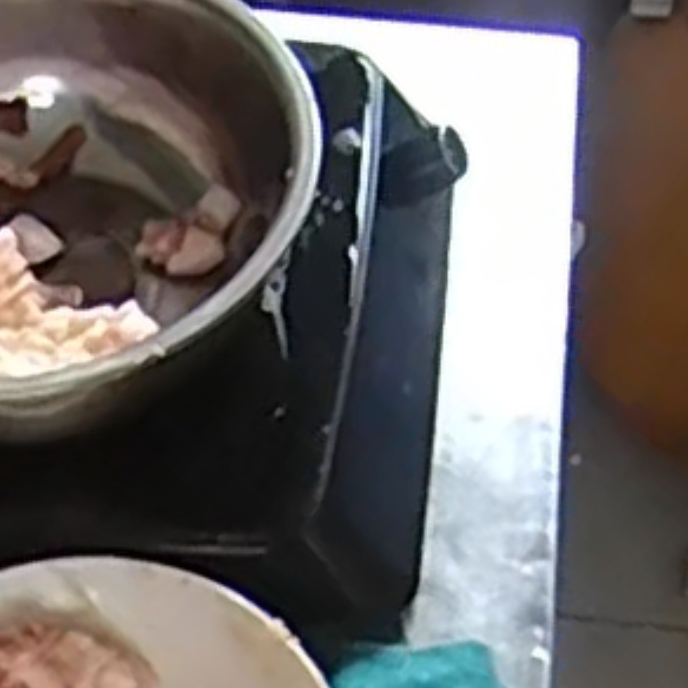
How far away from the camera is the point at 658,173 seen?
144.6cm

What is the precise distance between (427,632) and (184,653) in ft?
0.380

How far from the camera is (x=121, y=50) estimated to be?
25.77 inches

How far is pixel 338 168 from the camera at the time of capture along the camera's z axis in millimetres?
736

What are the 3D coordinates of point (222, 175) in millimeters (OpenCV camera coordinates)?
(-56, -77, 679)

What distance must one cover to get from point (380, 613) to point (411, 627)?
0.60 inches

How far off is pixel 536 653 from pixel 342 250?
20.9cm

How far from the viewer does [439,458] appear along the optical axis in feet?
2.350

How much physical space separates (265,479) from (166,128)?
0.166 metres

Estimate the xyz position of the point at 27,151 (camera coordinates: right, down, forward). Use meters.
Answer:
(-0.153, -0.093, 0.716)

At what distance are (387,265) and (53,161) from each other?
0.558ft

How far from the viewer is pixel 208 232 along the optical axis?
696mm

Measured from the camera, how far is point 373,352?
70.1cm

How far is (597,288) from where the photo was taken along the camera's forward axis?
157.3 cm

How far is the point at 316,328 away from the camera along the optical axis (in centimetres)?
69.0

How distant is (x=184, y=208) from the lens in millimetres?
701

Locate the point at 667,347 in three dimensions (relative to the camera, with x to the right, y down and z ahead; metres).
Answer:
(0.351, 0.004, 1.589)
